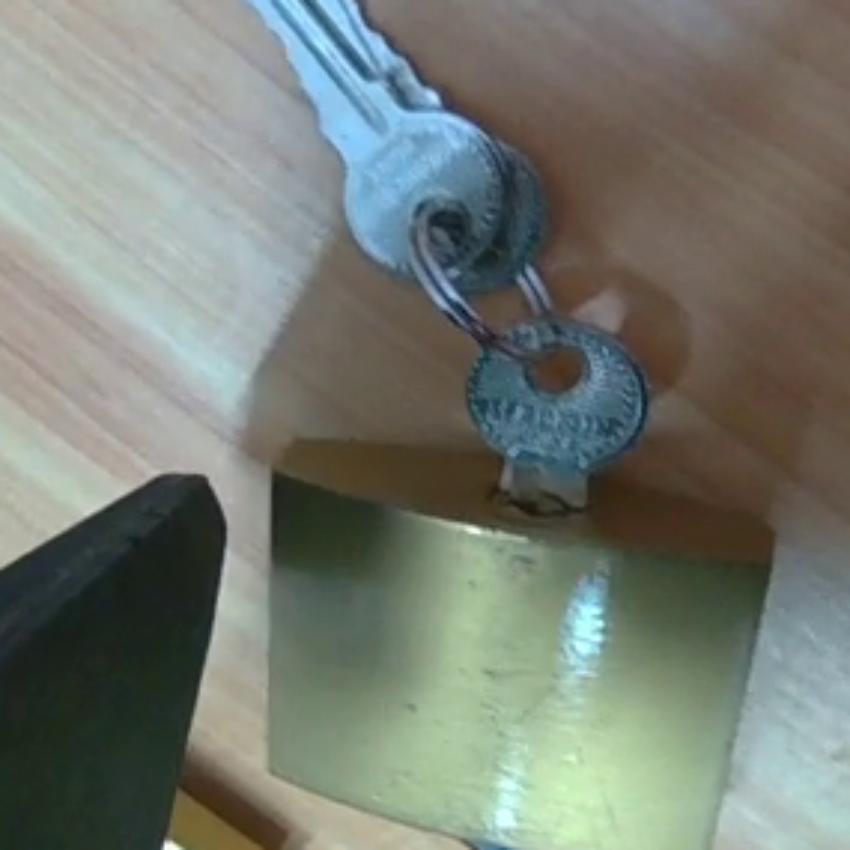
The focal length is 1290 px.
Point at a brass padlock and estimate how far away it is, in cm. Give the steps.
Pixel: (508, 651)
Endpoints: (268, 602), (740, 703)
Size in pixels = √((740 - 268)² + (703 - 602)²) = 483 px
True size ≈ 5.6 cm
Distance from the camera = focal length × true size / size in pixels = 1290 × 5.6 / 483 = 15.0 cm
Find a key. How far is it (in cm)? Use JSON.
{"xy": [422, 159], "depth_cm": 13.6}
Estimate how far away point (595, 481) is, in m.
0.15
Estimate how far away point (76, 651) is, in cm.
10.8
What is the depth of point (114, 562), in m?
0.12
